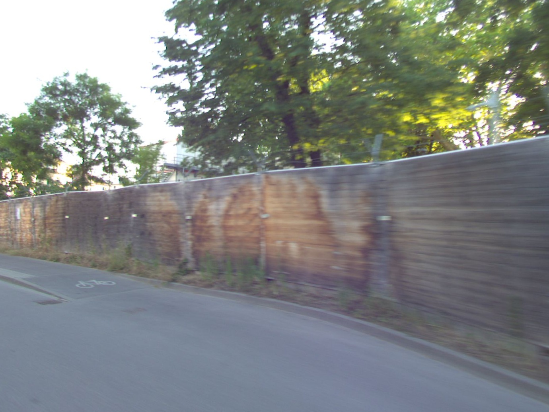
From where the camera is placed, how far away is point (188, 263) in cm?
926

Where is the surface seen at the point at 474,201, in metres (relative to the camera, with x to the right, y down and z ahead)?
(2.36, -0.05, 4.98)

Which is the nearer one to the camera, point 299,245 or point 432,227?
point 432,227

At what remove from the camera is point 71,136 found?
14437 mm

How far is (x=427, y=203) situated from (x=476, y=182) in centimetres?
79

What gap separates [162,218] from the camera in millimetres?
9931

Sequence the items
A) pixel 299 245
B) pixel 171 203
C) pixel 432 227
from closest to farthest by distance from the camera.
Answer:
pixel 432 227, pixel 299 245, pixel 171 203

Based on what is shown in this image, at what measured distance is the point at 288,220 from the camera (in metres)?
7.41

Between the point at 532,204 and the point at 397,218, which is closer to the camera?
the point at 532,204

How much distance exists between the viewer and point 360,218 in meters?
6.53

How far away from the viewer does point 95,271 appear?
10866 mm

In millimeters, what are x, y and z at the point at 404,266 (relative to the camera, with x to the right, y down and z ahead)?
(1862, 847, 5944)

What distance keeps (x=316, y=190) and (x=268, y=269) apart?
72.5 inches

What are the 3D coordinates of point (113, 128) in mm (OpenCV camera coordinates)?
(-7597, -3549, 18142)

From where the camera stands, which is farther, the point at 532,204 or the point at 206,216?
the point at 206,216

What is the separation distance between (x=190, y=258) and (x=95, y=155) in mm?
8822

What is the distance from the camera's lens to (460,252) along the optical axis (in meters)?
5.18

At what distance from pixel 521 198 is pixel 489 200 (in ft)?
1.22

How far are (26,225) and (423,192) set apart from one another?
49.5 feet

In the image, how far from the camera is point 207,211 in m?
8.79

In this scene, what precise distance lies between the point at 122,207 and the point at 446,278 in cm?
891

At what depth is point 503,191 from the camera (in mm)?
4674

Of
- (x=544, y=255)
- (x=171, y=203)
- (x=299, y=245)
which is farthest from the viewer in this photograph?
(x=171, y=203)
